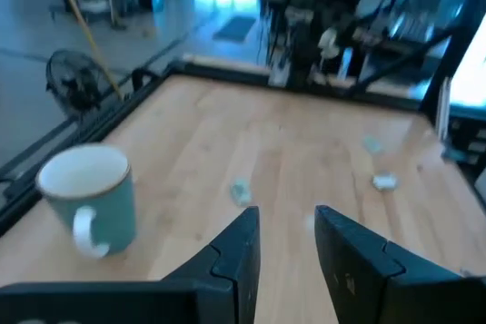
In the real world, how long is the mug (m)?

0.140

